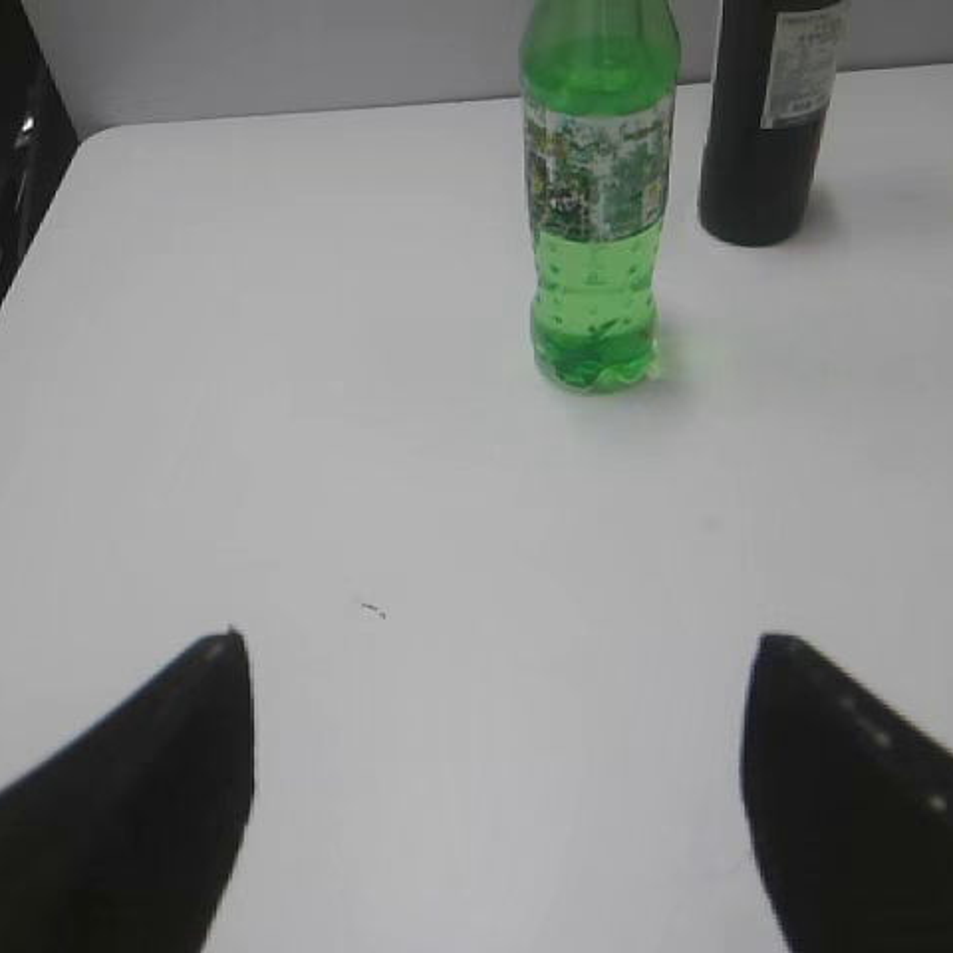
The distance from the fingertips to the wine bottle at column 773, row 118 is 0.442 m.
